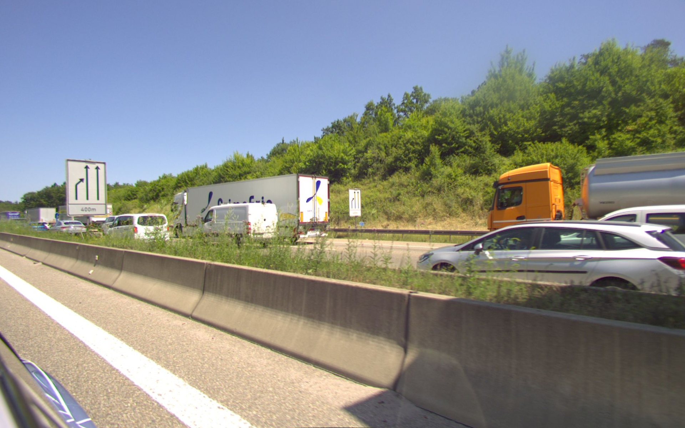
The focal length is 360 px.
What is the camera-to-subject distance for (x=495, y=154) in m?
29.2

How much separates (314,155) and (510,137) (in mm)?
21369

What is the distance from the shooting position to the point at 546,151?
86.2ft

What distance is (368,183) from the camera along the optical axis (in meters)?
39.0

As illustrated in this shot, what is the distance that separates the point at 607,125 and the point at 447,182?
12.4 meters

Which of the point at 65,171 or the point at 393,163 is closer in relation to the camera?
the point at 65,171

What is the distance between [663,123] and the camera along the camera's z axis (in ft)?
80.5

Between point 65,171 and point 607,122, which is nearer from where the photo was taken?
point 65,171

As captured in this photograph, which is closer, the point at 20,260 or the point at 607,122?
the point at 20,260

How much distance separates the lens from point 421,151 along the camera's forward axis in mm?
35839

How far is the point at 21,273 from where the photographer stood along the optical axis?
10.5 m

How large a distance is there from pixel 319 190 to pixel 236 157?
42.1m

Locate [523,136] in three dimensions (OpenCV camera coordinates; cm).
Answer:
(1599, -638, 3051)

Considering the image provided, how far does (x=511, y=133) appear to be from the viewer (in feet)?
100

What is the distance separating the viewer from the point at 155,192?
7313cm

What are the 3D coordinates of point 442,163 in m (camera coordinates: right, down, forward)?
(9.31, -4.20, 31.42)

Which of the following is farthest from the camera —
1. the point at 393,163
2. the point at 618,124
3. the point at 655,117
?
the point at 393,163

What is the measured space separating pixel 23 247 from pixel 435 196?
85.3ft

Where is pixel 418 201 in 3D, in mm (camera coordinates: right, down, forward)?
(6897, -956, 30322)

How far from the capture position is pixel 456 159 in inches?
1274

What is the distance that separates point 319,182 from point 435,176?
1445 cm

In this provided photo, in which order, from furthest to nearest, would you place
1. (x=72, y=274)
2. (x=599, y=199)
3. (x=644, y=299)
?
(x=599, y=199) → (x=72, y=274) → (x=644, y=299)

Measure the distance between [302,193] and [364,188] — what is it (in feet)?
64.0
